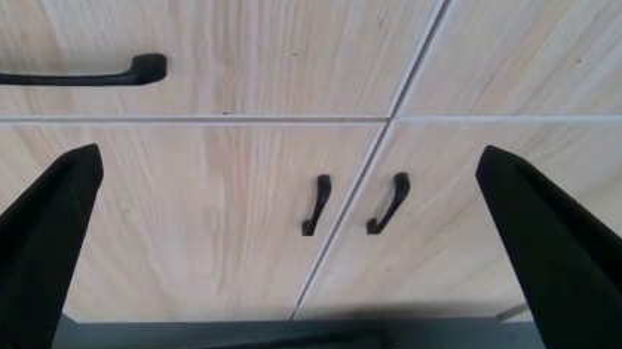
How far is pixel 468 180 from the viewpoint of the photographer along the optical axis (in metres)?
0.47

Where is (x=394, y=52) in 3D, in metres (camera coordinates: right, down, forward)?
(0.050, -0.075, 0.310)

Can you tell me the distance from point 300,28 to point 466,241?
0.42m

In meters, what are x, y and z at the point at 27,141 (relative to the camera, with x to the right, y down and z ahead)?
(-0.216, -0.025, 0.358)

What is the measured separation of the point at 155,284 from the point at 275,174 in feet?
1.20

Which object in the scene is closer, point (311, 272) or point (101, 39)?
point (101, 39)

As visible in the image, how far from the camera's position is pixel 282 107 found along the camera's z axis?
0.35 meters

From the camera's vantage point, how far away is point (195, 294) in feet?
2.50

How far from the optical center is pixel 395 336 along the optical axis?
1028mm

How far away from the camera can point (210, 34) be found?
0.28 metres

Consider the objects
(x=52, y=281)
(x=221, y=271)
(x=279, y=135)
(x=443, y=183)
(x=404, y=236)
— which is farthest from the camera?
(x=221, y=271)

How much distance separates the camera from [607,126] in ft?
1.35

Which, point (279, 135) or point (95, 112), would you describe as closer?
point (95, 112)

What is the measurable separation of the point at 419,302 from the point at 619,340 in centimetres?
84.4

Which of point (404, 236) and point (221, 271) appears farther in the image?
point (221, 271)

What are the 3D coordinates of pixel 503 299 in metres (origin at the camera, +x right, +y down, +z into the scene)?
(0.334, 0.218, 0.905)

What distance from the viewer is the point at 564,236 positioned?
0.336 ft

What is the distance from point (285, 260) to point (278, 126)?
1.006 feet

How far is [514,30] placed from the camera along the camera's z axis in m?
0.30

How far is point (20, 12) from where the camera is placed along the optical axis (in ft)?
0.83

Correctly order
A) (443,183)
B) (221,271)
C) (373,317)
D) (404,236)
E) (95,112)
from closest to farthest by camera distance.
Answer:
1. (95,112)
2. (443,183)
3. (404,236)
4. (221,271)
5. (373,317)

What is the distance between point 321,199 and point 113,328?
0.67 m

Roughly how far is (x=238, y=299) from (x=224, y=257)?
0.21 m
